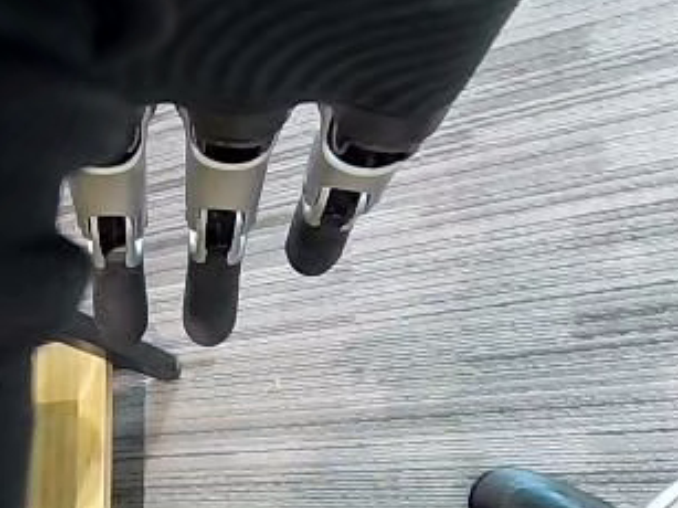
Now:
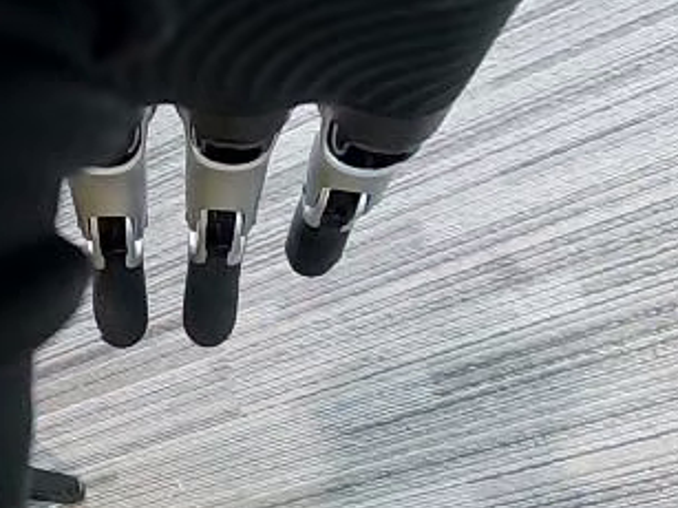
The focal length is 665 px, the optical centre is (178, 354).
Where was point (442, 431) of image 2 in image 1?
[573, 376]
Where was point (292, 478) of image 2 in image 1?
[396, 395]
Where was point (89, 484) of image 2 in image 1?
[186, 365]
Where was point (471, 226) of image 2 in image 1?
[664, 155]
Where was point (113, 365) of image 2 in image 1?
hidden
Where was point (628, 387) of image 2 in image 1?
out of view
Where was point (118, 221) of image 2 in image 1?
on the gripper
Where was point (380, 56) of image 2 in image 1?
on the gripper
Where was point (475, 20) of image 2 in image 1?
on the gripper
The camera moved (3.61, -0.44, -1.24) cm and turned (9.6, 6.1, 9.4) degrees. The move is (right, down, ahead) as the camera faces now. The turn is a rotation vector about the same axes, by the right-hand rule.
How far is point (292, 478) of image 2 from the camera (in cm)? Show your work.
Match in image 1: (396, 395)
Lens distortion: small
Without the rotation = (396, 395) rotated by (-9.6, -6.1, -9.4) degrees = (336, 475)
Shift in x = 336 - 292 = 44 px
Pixels from centre = 336 - 178 = 158 px
Depth = (focal length * move right - pixels from centre * move ahead) / shift = (665 * 3.61 - 158 * (-1.24)) / 44 = (2400.65 - (-195.92)) / 44 = 2596.57 / 44 = 59.0 cm
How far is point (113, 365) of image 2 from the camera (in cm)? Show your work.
Match in image 1: hidden, so can't triangulate
Depth ~ 70.7 cm
